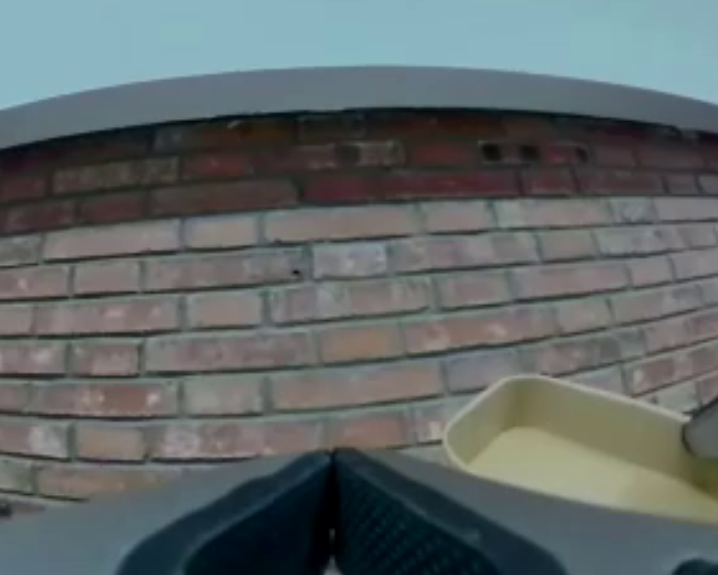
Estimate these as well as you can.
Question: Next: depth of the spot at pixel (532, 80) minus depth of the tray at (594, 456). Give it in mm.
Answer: 287

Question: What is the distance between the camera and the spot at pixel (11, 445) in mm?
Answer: 420

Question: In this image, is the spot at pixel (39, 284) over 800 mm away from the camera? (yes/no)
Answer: No

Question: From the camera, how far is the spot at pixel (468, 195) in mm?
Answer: 588

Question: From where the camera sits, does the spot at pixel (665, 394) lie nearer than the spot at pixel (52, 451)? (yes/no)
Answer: No

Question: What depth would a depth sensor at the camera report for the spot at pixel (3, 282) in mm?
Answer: 469

